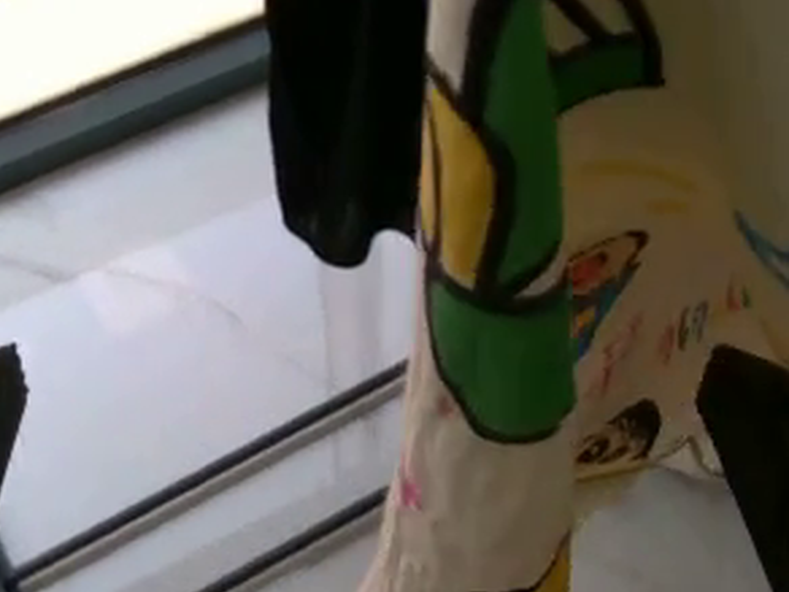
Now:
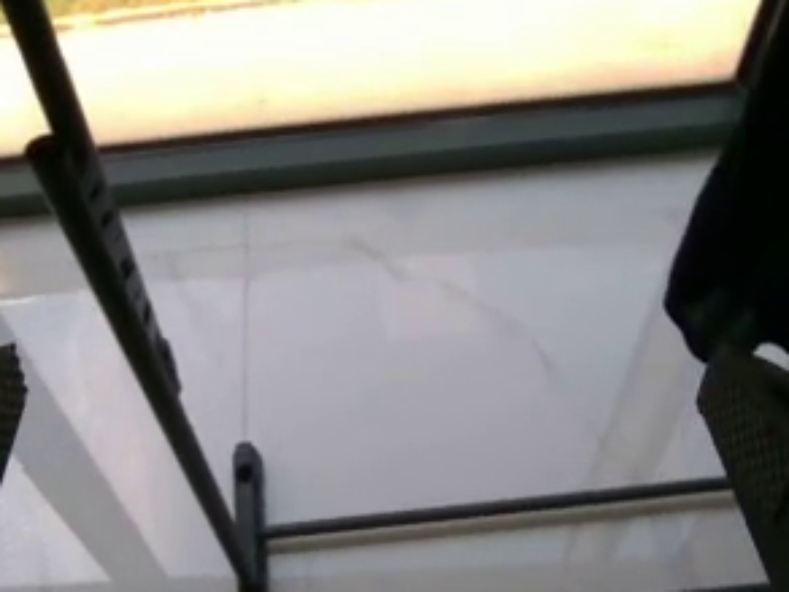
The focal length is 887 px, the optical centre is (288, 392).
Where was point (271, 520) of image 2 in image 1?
[14, 562]
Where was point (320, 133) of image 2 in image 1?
out of view
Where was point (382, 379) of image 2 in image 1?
[80, 383]
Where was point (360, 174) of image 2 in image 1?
out of view
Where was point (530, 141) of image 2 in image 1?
[146, 107]
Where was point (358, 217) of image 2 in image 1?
[3, 233]
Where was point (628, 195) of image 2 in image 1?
[253, 131]
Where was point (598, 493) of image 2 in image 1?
[313, 415]
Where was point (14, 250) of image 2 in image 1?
out of view
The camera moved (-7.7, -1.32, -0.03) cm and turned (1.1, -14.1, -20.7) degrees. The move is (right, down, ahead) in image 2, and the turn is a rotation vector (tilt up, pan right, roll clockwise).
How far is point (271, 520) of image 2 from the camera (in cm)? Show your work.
In image 1: (14, 562)
Lens distortion: small
With the camera's turn undone = (14, 562) rotated by (-1.1, 14.1, 20.7) degrees = (193, 506)
Disparity in x = 193 - 271 = -78 px
Pixels from centre = 193 - 288 = -95 px
Depth = (focal length * move right - pixels from centre * move ahead) / disparity = (887 * (-7.7) - (-95) * (-0.03)) / (-78) = (-6829.9 - 2.85) / (-78) = -6832.75 / (-78) = 87.6 cm
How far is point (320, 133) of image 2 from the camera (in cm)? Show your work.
In image 1: out of view, so can't triangulate
Depth: about 107.2 cm
